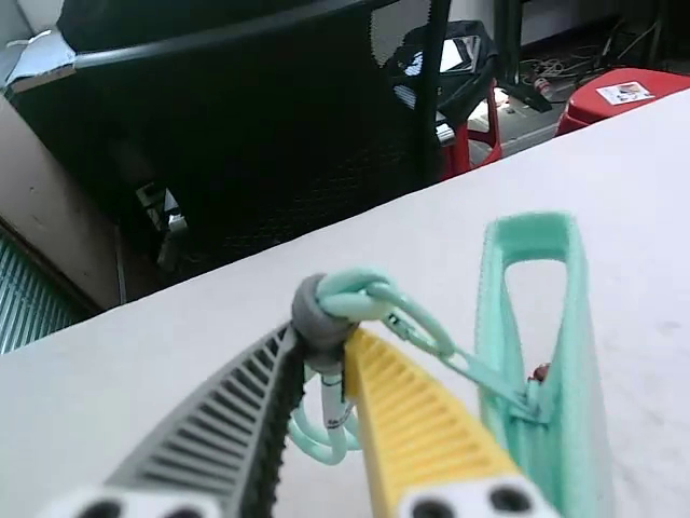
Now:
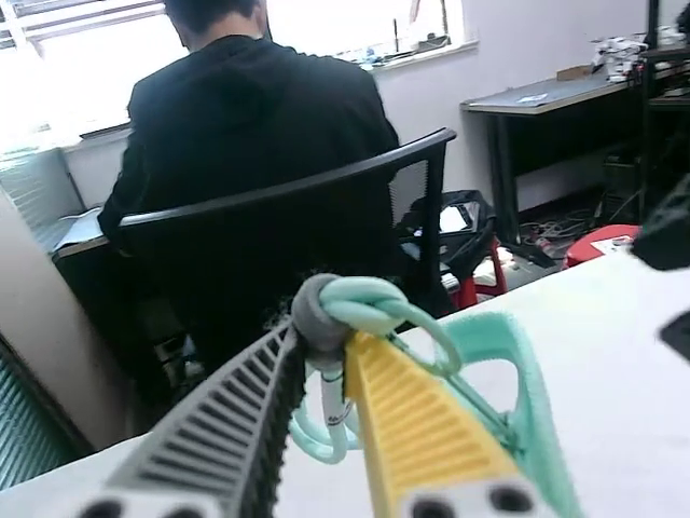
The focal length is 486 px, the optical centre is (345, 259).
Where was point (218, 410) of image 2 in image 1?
on the gripper
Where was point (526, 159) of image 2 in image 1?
out of view
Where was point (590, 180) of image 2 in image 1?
[601, 11]
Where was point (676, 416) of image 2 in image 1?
[676, 301]
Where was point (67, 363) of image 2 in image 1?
[47, 214]
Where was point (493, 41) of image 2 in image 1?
out of view
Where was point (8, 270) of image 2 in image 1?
out of view
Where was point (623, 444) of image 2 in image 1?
[620, 327]
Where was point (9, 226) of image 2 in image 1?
out of view
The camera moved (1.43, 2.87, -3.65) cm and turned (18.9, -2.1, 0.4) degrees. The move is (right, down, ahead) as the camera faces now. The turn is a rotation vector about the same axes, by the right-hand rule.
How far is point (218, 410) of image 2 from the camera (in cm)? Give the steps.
Match in image 1: it moves with the camera, so can't triangulate
Depth by eye ~ 8.8 cm
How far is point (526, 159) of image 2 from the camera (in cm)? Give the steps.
Match in image 1: out of view, so can't triangulate
Depth by eye ~ 223.5 cm
